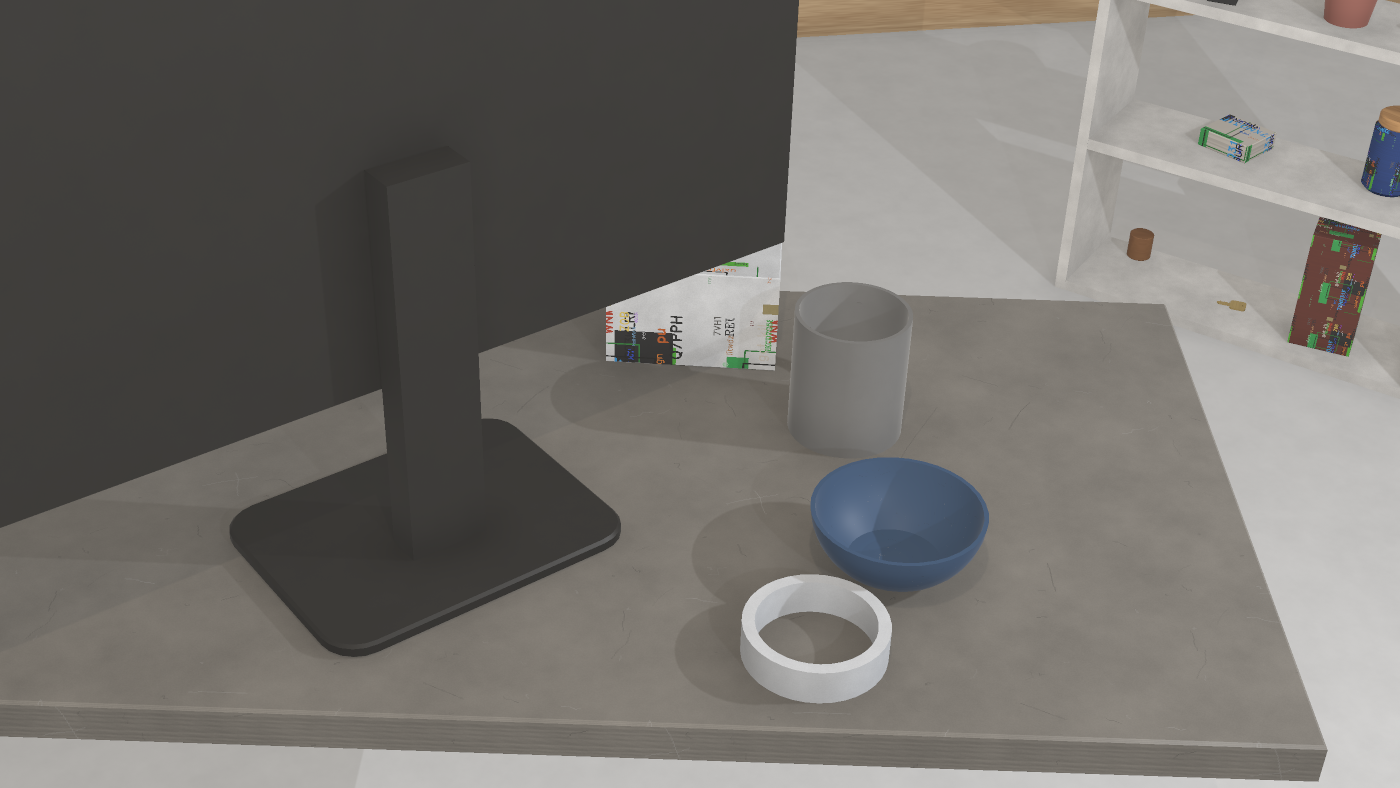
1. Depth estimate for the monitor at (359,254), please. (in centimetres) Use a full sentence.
The camera's distance to the monitor at (359,254) comes out to 109 cm.
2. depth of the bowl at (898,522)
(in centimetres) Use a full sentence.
Relative to the camera, the bowl at (898,522) sits at a depth of 125 cm.
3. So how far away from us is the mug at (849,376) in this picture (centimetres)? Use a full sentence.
The mug at (849,376) has a depth from the camera of 129 cm.
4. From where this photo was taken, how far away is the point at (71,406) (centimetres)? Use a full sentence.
From the viewpoint of this photo, the point at (71,406) is 102 cm away.
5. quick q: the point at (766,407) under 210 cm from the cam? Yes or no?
Yes
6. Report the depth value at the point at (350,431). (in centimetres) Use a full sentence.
The z-distance from the camera to the point at (350,431) is 134 cm.
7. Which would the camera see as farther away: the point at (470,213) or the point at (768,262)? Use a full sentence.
In terms of distance to the camera, between the point at (470,213) and the point at (768,262) the larger belongs to the point at (768,262).
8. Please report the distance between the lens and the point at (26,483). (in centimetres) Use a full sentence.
The depth at the point at (26,483) is 102 cm.
